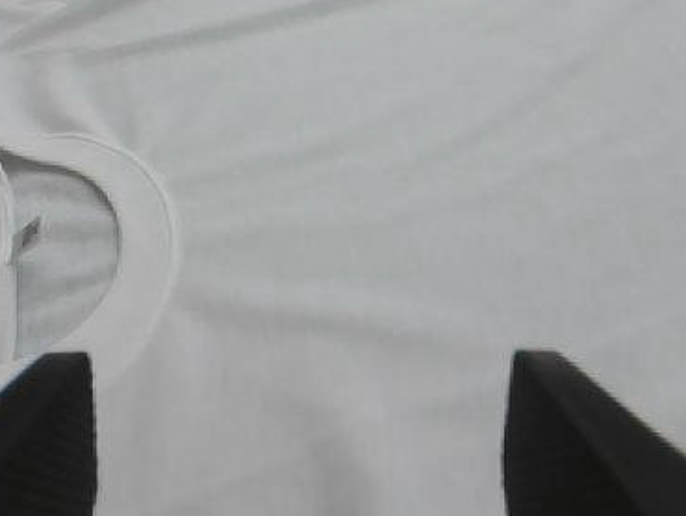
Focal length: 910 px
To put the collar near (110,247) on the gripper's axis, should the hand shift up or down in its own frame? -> down
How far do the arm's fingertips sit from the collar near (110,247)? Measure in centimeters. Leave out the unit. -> 23.0
